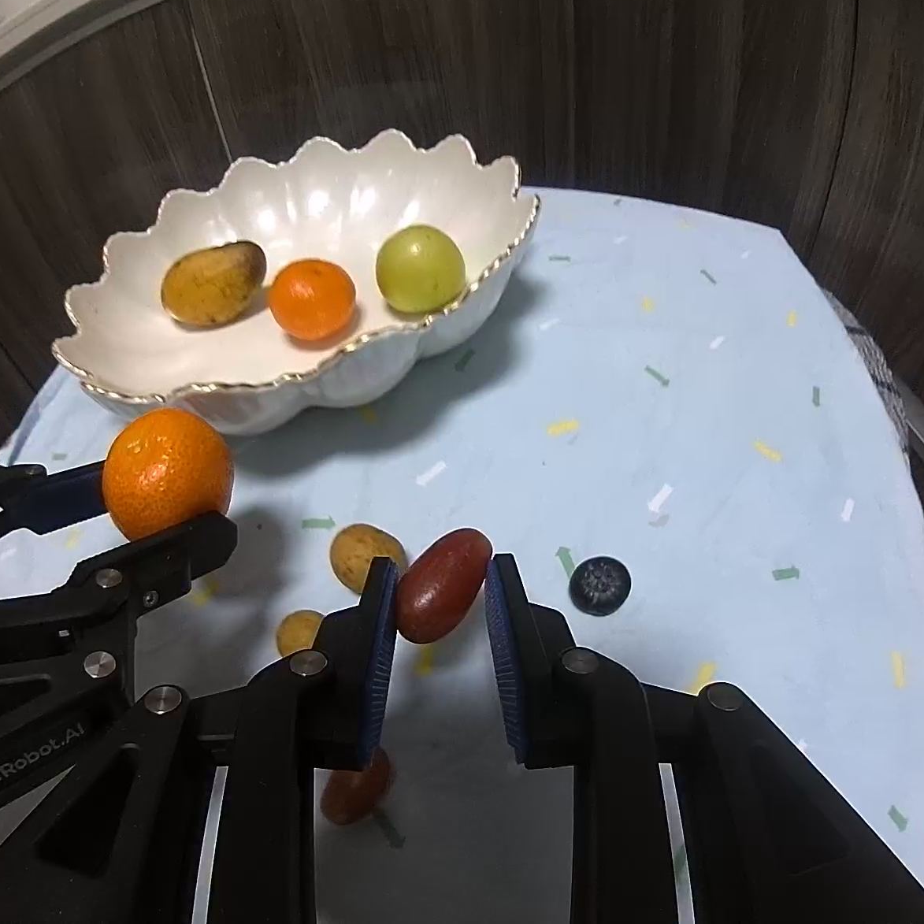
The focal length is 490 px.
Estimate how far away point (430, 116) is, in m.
0.483
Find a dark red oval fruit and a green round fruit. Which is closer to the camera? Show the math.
Dark red oval fruit: at (439, 588), depth ≈ 11.0 cm
Green round fruit: at (417, 261), depth ≈ 23.3 cm
Depths: 11.0 < 23.3
Closer to the camera: dark red oval fruit
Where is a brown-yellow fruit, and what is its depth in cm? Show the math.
Position in the image: (352, 552)
Edges: (332, 570), (396, 538)
Apparent span = √((396 - 332)² + (570 - 538)²) = 72 px
Physical span ≈ 2.5 cm
Distance from the camera = focal length × physical span / apparent span = 490 × 2.5 / 72 = 17.0 cm
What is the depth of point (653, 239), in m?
0.303
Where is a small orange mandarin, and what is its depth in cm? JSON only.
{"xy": [168, 466], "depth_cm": 12.3}
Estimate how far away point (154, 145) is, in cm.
38.5
